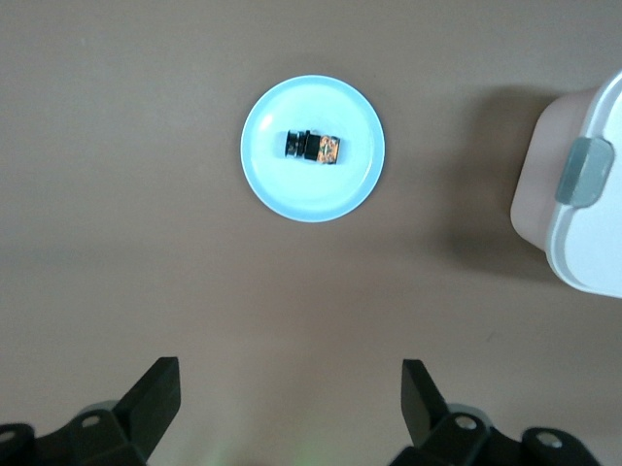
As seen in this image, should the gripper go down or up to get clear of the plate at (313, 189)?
Down.
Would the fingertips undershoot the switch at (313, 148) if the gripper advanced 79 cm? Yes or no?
No.
